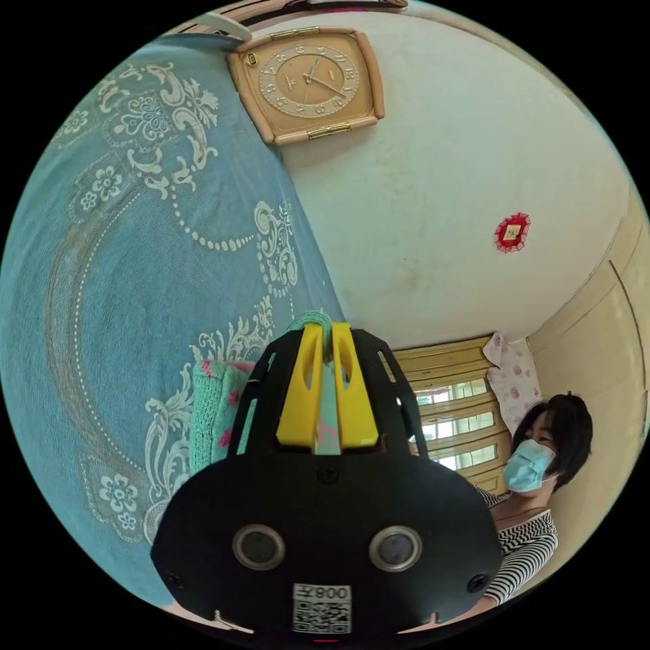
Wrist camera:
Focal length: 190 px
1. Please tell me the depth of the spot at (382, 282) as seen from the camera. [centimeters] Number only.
122.9
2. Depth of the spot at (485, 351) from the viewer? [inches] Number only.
74.6
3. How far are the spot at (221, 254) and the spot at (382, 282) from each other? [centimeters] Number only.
111.8
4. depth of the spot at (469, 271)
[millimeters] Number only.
1081
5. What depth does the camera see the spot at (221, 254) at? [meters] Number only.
0.281
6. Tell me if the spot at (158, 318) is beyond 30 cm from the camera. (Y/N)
N.
